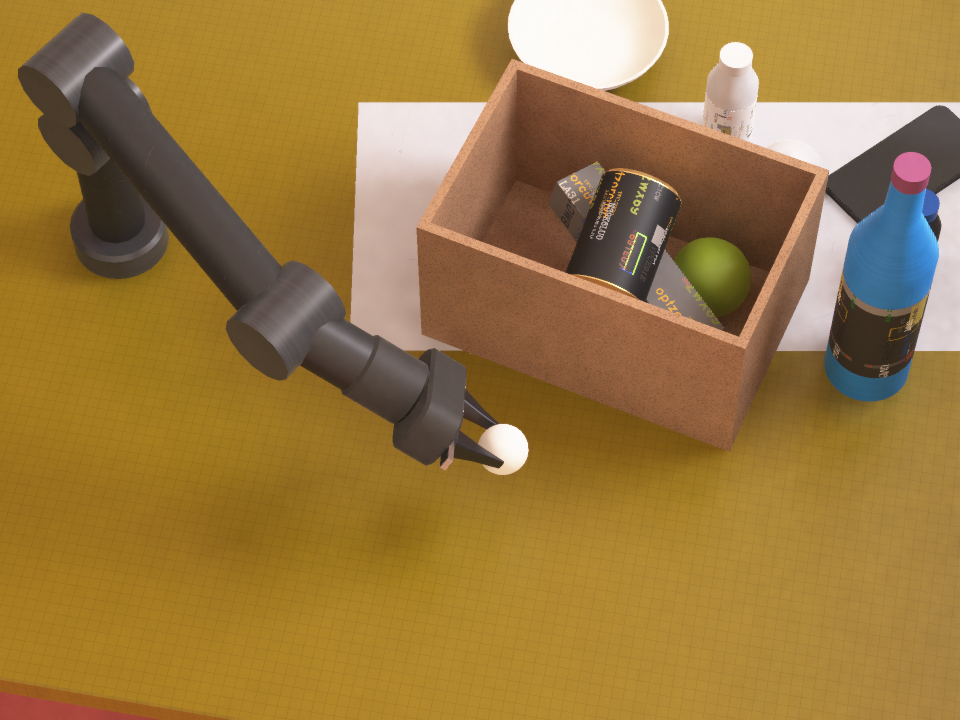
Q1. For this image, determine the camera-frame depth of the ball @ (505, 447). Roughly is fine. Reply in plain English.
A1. Roughly 2.1 meters.

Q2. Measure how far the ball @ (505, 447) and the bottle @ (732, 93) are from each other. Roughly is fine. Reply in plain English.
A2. It's about 0.4 meters.

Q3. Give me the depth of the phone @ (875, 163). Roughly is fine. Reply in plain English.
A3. Roughly 2.4 meters.

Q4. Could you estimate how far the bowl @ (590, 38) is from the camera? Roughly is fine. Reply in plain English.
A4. About 2.5 meters.

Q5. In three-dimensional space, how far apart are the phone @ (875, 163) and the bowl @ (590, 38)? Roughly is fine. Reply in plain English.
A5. About 0.3 meters apart.

